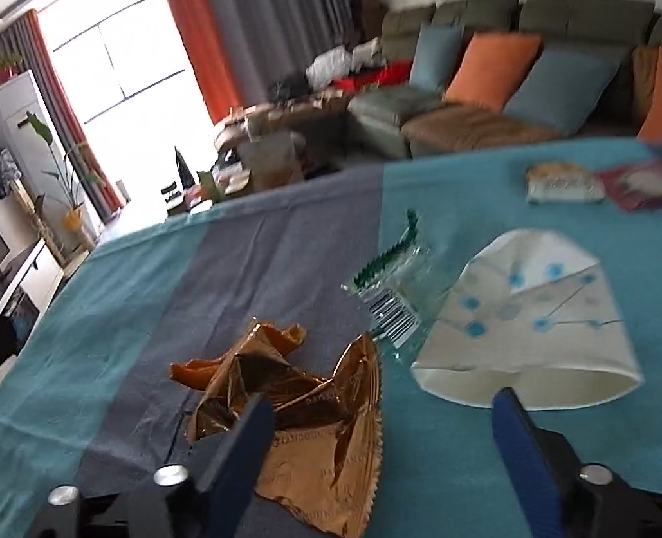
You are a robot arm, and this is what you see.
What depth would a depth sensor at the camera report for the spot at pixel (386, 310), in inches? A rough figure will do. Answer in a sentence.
It's about 7 in away.
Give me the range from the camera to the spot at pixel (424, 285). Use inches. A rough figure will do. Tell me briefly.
Somewhere near 7 in.
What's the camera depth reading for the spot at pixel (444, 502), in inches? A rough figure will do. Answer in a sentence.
The spot at pixel (444, 502) sits about 5 in away.
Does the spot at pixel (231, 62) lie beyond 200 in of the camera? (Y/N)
N
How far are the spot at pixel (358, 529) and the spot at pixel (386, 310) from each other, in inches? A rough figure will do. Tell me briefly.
Around 4 in, point to point.
